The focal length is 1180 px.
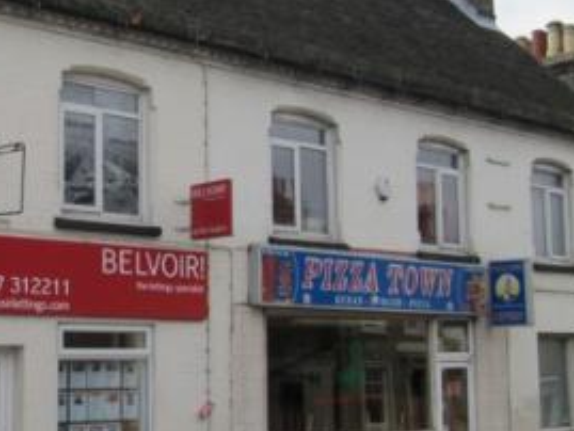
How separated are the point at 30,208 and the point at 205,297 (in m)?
2.55

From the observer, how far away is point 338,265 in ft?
50.4

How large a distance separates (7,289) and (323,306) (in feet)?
15.1

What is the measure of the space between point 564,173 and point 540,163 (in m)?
0.70

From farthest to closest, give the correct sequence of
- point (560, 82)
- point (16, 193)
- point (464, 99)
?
point (560, 82), point (464, 99), point (16, 193)

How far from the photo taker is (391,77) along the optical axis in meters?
16.6

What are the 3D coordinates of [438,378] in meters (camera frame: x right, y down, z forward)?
(2.14, 2.33, 17.10)

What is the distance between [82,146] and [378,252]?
4805mm

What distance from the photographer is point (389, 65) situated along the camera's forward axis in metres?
17.1

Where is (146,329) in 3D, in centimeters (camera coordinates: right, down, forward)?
(-161, 131, 1339)

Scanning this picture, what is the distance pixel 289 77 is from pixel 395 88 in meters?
1.94

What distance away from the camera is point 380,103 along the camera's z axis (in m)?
16.7

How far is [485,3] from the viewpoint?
24.1 metres

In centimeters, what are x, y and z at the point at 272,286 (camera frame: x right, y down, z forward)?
(-19, 88, 1449)

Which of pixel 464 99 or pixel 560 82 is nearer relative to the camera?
pixel 464 99

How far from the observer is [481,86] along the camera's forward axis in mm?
18982

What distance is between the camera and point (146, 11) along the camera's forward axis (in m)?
13.8

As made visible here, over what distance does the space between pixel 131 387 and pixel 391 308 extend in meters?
4.26

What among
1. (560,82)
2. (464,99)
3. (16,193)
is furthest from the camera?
(560,82)

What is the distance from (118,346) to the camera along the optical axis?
13.2 m

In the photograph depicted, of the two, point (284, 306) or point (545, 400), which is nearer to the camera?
point (284, 306)

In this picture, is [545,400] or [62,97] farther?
[545,400]

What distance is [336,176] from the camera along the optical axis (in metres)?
16.0
